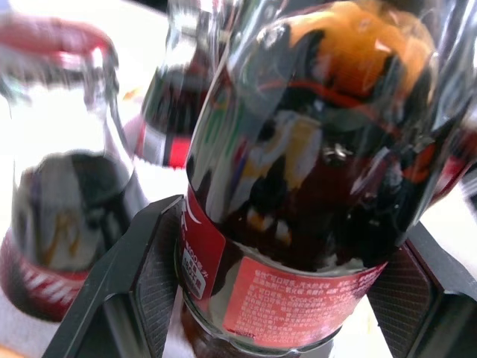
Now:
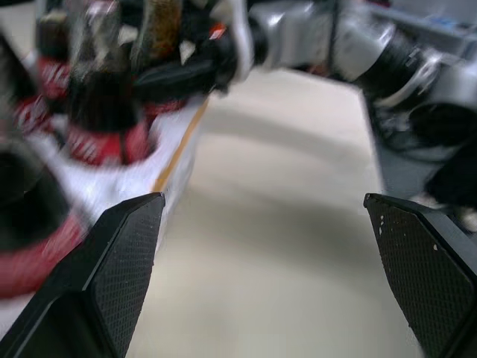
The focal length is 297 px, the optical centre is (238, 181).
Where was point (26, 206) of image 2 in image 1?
on the gripper
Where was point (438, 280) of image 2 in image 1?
on the gripper
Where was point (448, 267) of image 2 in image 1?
on the gripper
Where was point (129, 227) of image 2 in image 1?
on the gripper
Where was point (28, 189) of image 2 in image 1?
on the gripper
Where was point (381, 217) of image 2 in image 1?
on the gripper
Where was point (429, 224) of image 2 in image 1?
on the gripper
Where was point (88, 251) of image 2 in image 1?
on the gripper
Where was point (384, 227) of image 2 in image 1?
on the gripper
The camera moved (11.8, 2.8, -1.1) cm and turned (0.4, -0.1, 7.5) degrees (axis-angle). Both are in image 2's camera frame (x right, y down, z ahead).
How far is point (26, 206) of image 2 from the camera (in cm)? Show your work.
Same point in image 1: it moves with the camera, so can't triangulate
Depth ~ 11.2 cm
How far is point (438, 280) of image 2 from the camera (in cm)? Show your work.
Same point in image 1: it moves with the camera, so can't triangulate
Depth ~ 6.5 cm
